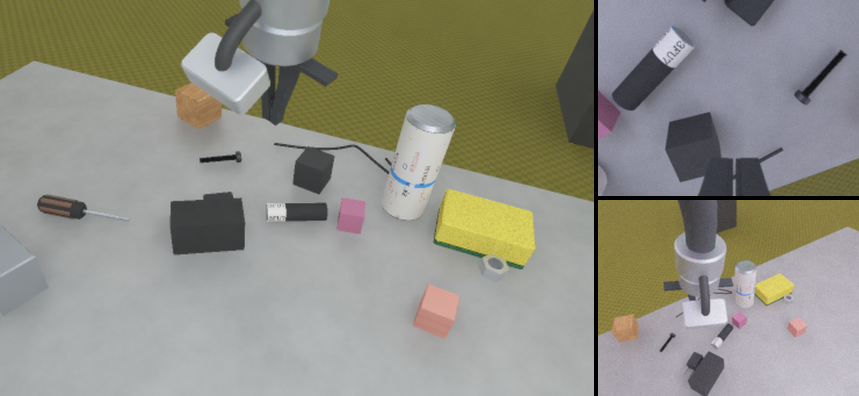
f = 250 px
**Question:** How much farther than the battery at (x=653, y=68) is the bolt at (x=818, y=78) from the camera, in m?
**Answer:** 0.032

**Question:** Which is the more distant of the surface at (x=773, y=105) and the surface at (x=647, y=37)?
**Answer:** surface at (x=773, y=105)

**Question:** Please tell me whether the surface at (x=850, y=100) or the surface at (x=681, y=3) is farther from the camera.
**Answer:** surface at (x=850, y=100)

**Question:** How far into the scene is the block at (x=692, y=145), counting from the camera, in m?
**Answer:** 0.191

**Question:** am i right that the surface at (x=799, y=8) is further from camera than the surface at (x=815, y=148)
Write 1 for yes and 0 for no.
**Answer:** 0

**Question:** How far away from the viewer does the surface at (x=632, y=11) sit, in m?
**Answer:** 0.175

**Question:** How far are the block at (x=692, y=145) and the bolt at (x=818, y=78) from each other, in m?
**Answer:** 0.118

